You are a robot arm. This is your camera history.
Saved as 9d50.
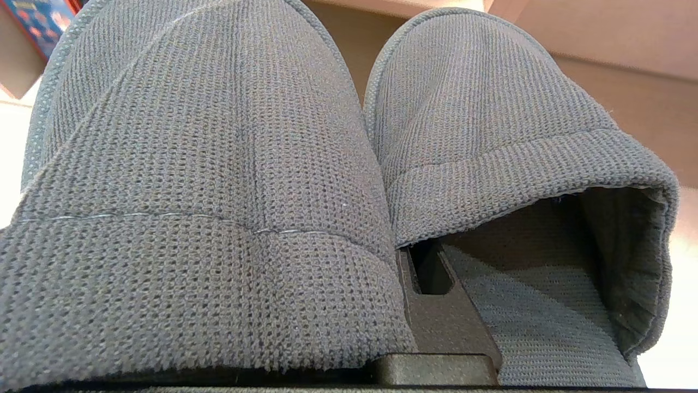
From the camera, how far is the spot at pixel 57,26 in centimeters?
65.8cm

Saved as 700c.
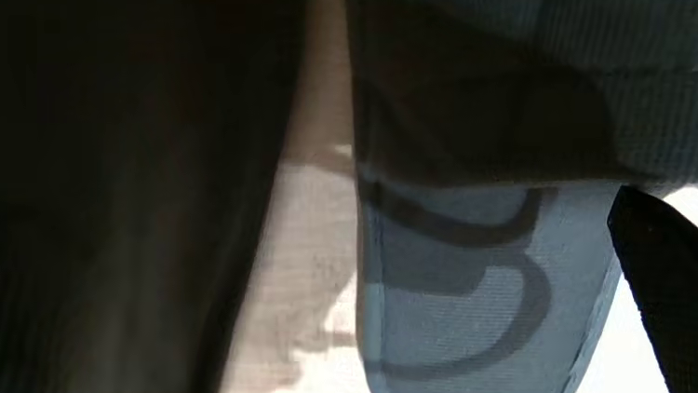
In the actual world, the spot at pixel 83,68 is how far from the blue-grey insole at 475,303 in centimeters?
12.9cm

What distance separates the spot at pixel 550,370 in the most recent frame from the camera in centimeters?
20.4cm

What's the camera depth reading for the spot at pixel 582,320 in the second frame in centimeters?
18.9cm

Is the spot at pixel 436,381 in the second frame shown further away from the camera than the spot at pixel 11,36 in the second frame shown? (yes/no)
yes

